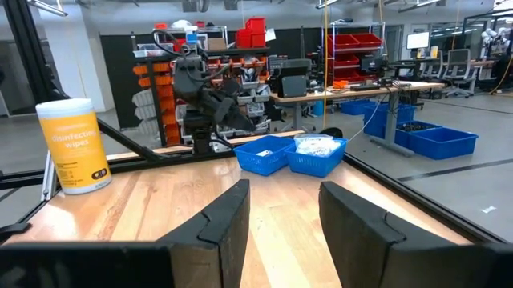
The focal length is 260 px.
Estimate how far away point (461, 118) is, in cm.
394.9
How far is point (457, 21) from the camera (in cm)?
509.5
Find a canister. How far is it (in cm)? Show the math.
Location: (74, 144)
Endpoints: (63, 100), (86, 192)
Span in the image = √((86 - 63)² + (192 - 100)²) = 95 px
Actual span ≈ 21.6 cm
Distance = focal length · actual span / span in the image = 260 · 21.6 / 95 = 59.1 cm
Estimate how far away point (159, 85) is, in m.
2.561
